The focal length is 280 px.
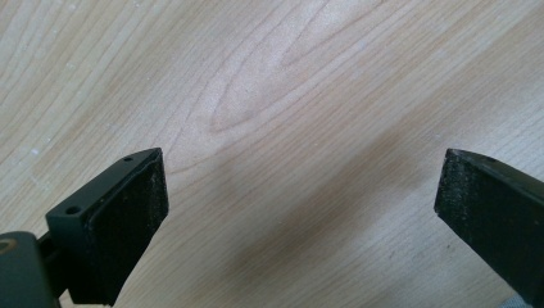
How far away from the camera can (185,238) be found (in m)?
0.124

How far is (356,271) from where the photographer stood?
11.5 cm

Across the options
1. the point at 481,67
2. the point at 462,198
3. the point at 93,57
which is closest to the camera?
the point at 462,198

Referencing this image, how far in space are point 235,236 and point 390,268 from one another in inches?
2.59

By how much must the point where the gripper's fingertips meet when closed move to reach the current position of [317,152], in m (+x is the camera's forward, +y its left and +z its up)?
(0.000, -0.008, 0.003)

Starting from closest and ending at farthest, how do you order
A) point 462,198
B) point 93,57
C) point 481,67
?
point 462,198 < point 481,67 < point 93,57

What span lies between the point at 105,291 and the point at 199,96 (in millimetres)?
77

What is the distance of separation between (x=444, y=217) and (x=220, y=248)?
0.287ft

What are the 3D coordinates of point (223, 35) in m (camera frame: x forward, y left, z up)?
(0.112, 0.019, 0.048)

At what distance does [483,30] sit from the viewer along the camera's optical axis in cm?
9.9

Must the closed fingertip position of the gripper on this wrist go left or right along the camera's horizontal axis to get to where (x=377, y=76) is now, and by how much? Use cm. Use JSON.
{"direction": "right", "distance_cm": 3.0}

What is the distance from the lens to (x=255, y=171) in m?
0.116

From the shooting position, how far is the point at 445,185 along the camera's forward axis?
82 millimetres

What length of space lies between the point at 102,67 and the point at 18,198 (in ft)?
0.254

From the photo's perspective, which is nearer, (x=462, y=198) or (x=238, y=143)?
(x=462, y=198)

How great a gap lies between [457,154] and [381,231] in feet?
0.154

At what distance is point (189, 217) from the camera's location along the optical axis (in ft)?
0.403

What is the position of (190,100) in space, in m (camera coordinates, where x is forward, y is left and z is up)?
(0.117, 0.034, 0.022)

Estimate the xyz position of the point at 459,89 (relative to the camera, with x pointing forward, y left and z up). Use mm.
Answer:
(102, -70, 24)

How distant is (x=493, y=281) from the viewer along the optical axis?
0.108 meters

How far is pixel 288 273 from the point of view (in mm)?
119

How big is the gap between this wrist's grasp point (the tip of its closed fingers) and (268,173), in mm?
14

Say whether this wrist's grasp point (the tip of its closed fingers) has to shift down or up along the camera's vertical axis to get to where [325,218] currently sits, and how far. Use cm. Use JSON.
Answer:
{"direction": "down", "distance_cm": 2.5}

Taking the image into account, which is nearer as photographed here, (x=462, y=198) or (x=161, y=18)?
(x=462, y=198)

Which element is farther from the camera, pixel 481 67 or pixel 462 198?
pixel 481 67

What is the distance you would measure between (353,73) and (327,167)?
3.8 centimetres

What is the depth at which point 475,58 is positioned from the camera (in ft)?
0.331
